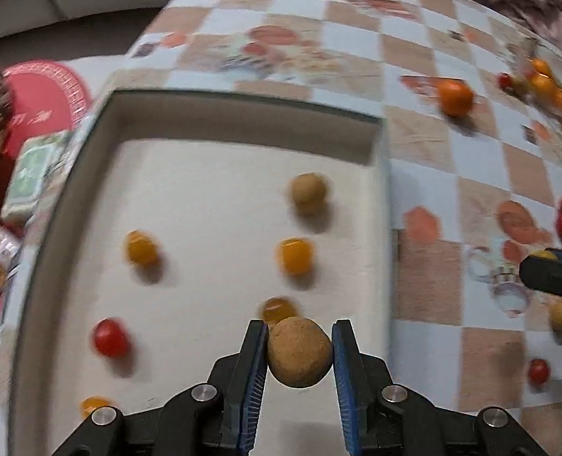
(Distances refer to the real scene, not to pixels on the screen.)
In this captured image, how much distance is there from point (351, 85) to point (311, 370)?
0.262 meters

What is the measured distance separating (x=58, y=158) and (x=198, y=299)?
363 mm

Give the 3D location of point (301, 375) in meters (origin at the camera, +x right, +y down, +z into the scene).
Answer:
(0.006, 0.049, 0.103)

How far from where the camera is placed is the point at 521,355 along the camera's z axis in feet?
0.631

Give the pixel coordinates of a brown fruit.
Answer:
[300, 358]

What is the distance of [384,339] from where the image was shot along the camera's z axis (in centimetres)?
16.3

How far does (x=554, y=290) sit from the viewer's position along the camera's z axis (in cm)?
12.6

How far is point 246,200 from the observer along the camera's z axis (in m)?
0.222

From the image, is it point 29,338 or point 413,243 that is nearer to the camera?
point 29,338

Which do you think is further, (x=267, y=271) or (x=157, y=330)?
(x=267, y=271)

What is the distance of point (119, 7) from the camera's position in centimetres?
94.0

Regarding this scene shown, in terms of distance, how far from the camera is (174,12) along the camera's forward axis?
1.061 feet

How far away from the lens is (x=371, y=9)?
35.4cm

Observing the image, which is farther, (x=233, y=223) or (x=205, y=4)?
(x=205, y=4)

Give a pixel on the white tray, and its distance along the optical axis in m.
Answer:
[201, 178], 0.227 m

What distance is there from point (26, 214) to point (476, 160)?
0.533 m

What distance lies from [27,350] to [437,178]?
321 mm

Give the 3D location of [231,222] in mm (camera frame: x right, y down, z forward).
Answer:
(-32, -4, 215)

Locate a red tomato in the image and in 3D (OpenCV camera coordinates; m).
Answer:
(111, 337), at (-0.095, 0.059, 0.159)

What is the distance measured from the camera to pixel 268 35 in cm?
30.8
